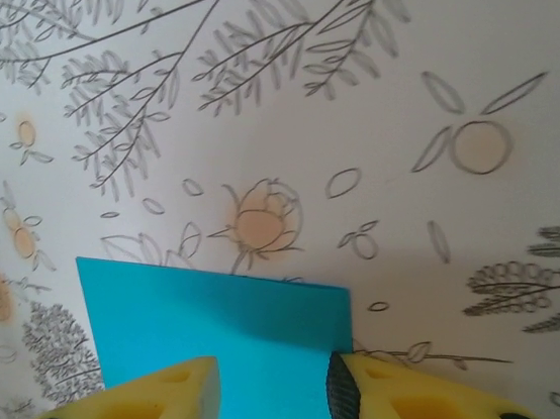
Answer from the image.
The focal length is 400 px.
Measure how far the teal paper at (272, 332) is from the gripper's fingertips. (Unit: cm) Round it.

1 cm

